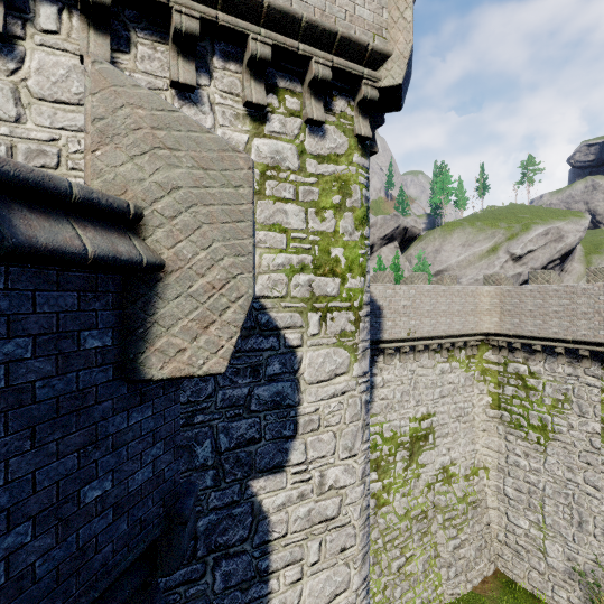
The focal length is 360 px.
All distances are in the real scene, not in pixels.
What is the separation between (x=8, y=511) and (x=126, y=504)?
2.95 ft

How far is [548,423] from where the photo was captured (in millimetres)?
18280

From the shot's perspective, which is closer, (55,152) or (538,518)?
(55,152)

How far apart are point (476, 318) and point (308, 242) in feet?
56.9

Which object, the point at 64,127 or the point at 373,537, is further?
the point at 373,537

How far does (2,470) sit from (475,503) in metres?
23.9

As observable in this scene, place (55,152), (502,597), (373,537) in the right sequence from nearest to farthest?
(55,152) → (373,537) → (502,597)

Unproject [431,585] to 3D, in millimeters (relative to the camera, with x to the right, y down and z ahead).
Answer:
(6305, 13817, 17825)

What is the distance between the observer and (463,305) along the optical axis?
63.9 feet

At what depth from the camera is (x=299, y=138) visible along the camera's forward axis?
555cm

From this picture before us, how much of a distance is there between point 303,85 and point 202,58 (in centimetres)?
157

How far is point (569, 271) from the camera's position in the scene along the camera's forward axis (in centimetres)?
6008

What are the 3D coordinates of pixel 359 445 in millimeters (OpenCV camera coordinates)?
(972, 2465, 6226)

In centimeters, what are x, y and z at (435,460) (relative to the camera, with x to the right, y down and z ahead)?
(700, 833, 1922)

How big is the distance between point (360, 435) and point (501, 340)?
16793 mm

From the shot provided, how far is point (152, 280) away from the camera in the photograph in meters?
2.59

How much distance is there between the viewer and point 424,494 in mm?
18717

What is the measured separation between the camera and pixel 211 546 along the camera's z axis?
194 inches

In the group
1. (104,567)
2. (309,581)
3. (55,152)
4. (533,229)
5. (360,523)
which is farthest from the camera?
(533,229)

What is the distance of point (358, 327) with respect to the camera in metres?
6.17

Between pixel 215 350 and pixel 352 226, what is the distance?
3958mm

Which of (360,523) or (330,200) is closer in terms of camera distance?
(330,200)

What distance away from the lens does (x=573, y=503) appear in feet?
57.1
